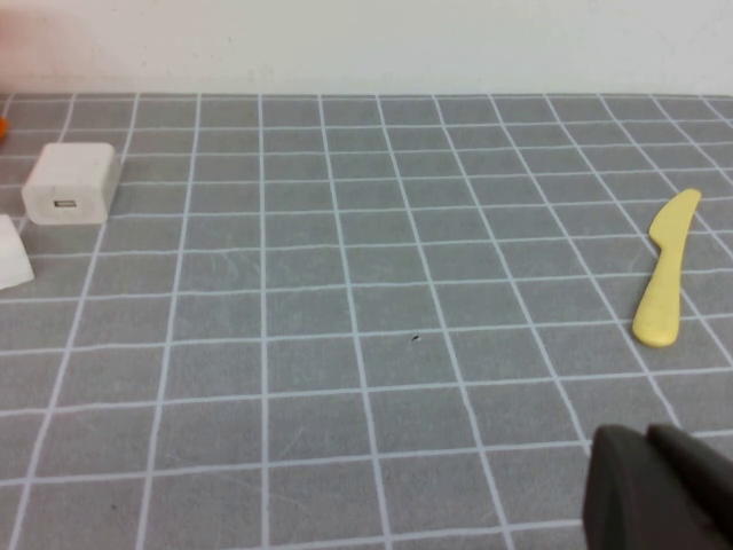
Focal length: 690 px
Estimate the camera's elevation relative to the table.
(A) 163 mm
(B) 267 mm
B

